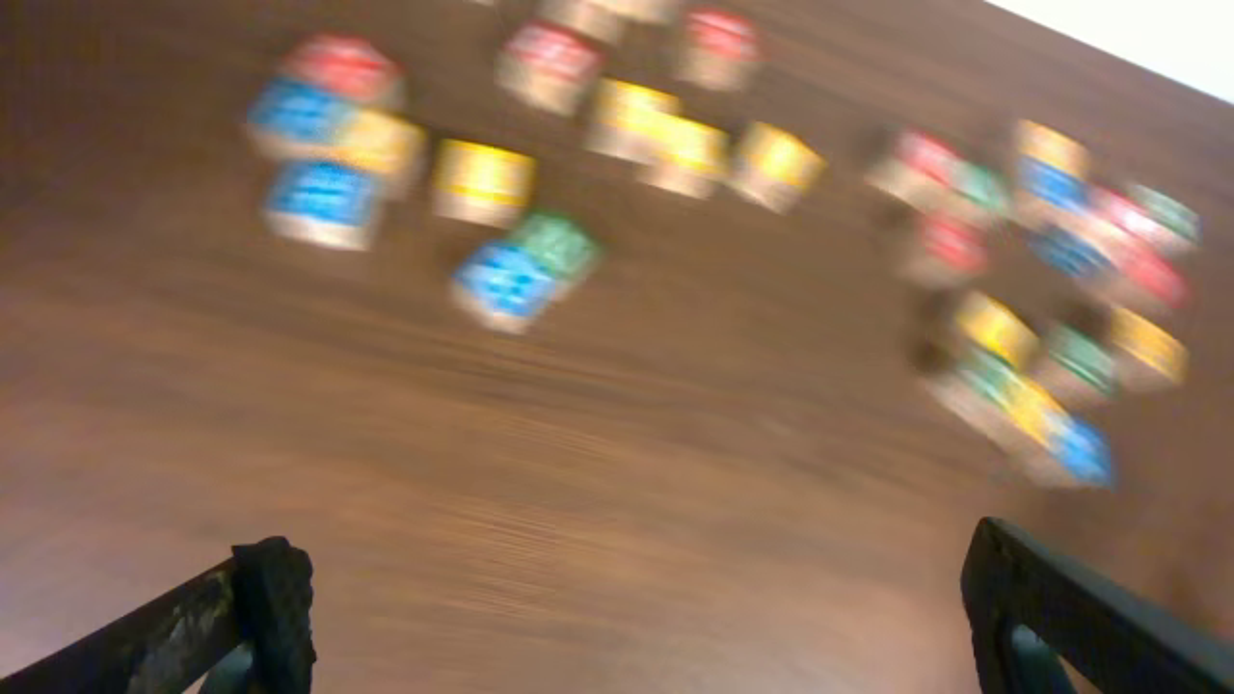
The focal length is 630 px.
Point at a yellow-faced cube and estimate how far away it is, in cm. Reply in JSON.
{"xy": [482, 184], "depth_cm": 32.2}
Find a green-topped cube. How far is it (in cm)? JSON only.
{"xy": [550, 234], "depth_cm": 32.5}
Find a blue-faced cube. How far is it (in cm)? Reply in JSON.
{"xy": [322, 201], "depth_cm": 30.0}
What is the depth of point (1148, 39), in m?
0.524
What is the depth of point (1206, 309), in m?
0.482
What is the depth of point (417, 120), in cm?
35.6
